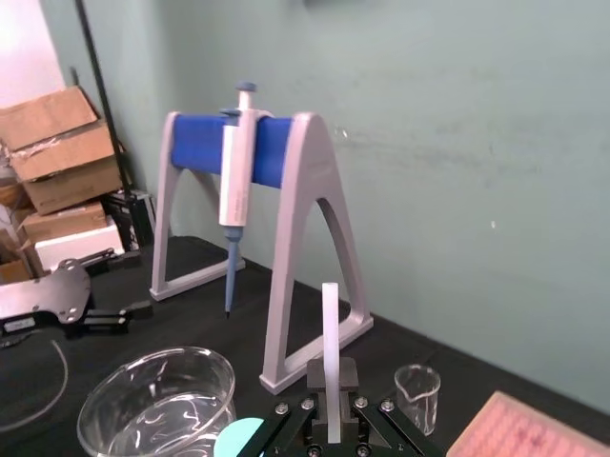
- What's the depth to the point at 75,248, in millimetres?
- 1542 mm
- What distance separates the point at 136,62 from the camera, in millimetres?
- 1379 mm
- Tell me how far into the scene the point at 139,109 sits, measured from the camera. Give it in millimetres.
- 1486 mm
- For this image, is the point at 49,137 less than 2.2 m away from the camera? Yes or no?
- yes
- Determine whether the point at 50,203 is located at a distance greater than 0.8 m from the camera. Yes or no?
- yes
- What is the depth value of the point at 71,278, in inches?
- 14.7 in
